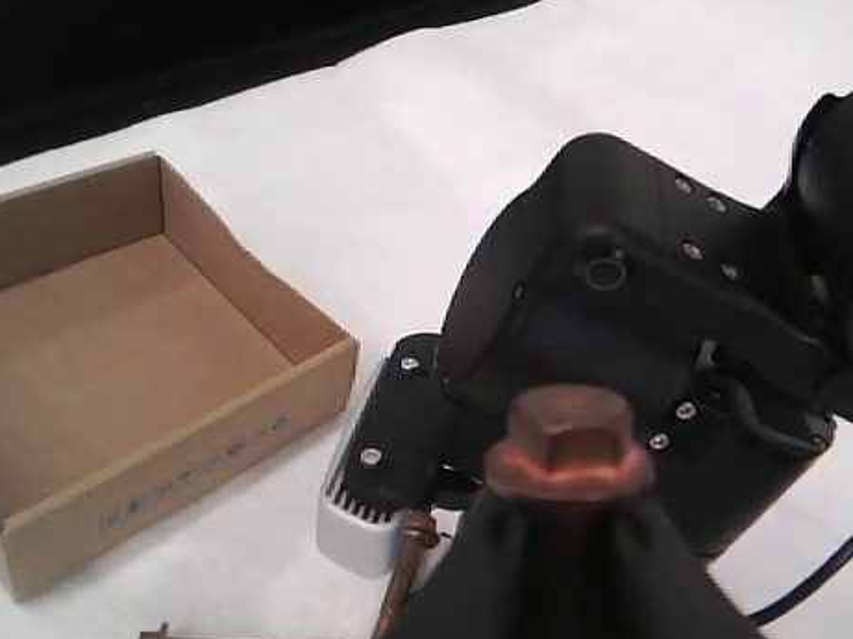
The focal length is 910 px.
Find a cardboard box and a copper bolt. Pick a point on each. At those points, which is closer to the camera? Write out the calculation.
Cardboard box: at (189, 462), depth ~ 37.1 cm
Copper bolt: at (570, 445), depth ~ 10.2 cm
Compare the depths: 10.2 < 37.1
Closer: copper bolt
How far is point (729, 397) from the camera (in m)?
0.214
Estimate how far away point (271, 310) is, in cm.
43.2
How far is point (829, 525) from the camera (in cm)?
45.5
